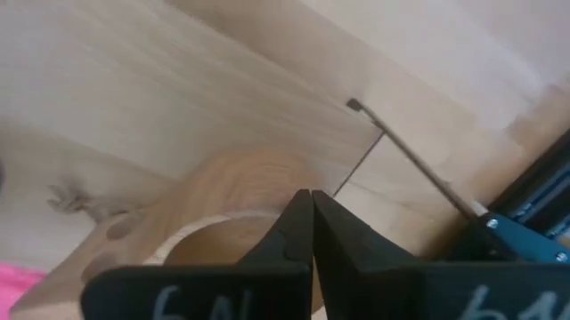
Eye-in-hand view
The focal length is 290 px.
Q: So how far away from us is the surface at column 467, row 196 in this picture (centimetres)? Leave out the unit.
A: 26.3
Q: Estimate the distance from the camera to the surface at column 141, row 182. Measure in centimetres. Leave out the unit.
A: 17.0
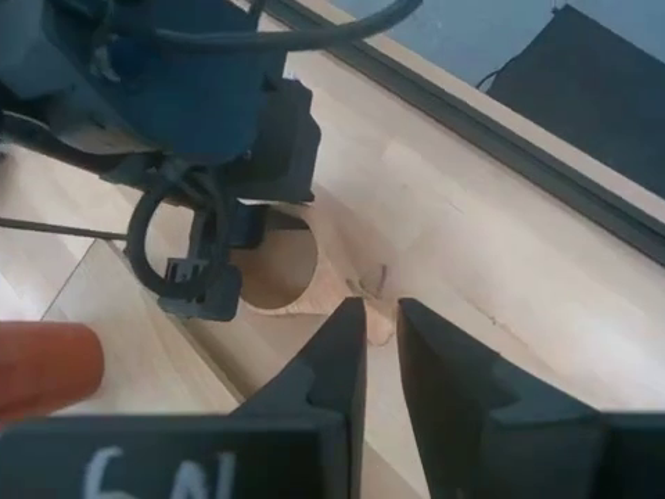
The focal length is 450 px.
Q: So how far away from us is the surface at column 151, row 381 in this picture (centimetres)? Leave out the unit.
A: 39.9
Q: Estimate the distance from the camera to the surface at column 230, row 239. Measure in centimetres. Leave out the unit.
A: 26.9
